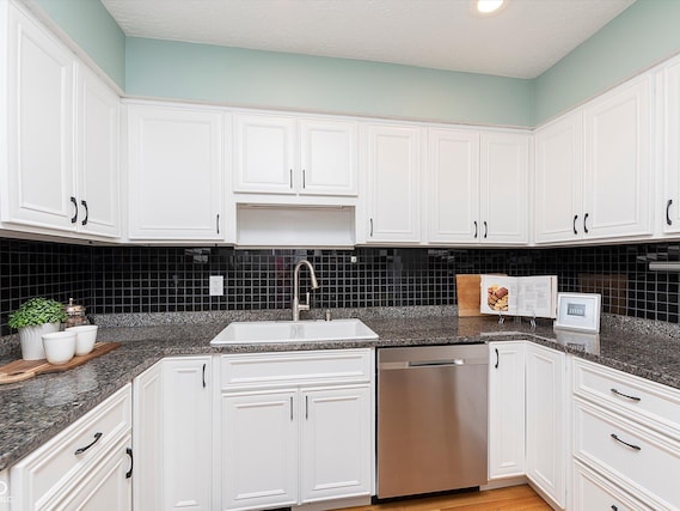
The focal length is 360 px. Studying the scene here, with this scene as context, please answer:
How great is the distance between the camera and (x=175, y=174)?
2052 mm

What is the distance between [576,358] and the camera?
173 centimetres

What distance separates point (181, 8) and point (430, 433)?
2508mm

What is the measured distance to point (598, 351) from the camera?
1.64 meters

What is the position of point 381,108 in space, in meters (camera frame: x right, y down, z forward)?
(0.26, -0.91, 2.25)

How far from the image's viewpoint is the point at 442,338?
1.92m

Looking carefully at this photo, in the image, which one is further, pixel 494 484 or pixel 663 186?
pixel 494 484

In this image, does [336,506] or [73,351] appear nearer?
[73,351]

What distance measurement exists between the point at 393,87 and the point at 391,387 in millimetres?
1783

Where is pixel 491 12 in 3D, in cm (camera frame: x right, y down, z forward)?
(76, -121, 179)

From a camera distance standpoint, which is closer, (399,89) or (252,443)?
(252,443)

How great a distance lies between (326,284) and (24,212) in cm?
162

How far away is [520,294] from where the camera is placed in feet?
7.61

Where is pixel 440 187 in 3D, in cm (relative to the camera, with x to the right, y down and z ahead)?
(65, -44, 234)

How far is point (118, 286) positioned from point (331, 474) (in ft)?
5.48

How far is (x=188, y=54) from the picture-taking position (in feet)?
6.79

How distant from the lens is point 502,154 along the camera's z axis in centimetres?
243

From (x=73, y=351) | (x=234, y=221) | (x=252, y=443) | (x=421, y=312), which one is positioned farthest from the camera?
(x=421, y=312)

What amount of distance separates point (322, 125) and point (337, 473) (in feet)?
6.34

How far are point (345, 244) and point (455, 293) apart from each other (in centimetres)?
90

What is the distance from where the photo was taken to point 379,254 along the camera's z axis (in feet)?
8.41

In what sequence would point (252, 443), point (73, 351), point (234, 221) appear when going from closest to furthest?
point (73, 351)
point (252, 443)
point (234, 221)

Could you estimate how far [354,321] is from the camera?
7.79 ft
